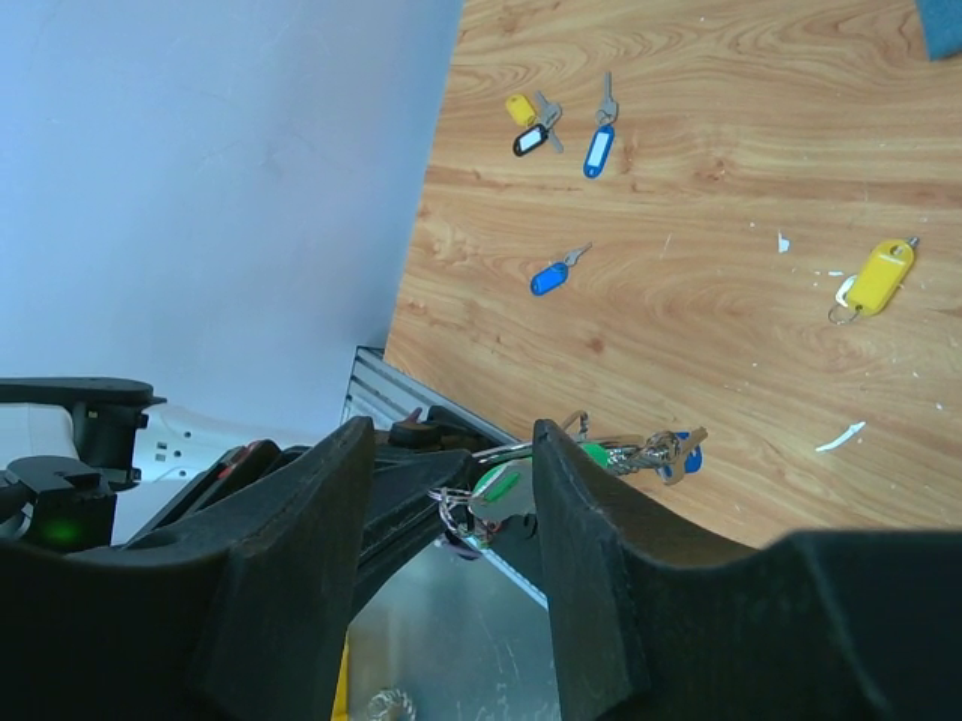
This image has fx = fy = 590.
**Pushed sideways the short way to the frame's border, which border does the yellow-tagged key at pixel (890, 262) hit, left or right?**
Right.

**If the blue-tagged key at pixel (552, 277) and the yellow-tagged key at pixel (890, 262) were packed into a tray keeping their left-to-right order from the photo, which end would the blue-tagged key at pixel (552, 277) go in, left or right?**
Left.

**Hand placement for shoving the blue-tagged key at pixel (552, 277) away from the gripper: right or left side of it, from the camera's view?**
Left.

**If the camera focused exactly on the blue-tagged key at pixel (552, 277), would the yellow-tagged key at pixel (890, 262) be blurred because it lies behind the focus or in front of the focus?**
In front of the focus.

